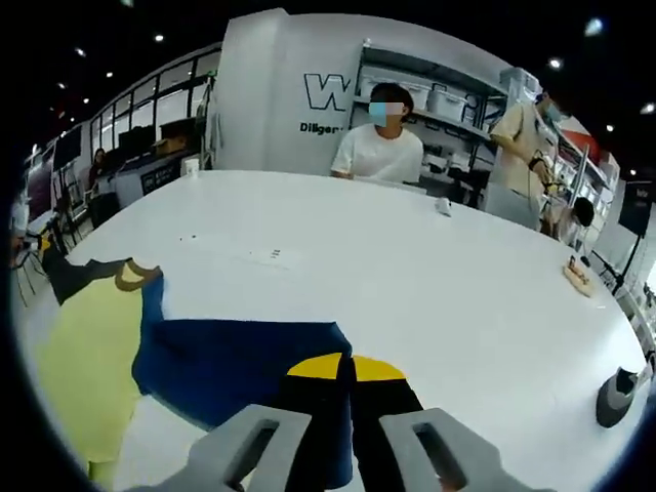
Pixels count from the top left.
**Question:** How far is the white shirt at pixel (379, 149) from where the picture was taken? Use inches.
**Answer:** about 39.8 inches

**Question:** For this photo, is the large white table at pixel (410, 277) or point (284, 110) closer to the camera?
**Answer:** the large white table at pixel (410, 277)

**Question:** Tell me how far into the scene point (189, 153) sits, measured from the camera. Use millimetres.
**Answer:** about 1759 millimetres

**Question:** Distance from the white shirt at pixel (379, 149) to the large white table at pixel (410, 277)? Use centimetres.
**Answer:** about 87.5 centimetres

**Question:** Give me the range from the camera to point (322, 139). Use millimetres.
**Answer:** about 2232 millimetres

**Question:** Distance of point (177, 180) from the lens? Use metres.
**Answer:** about 0.726 metres

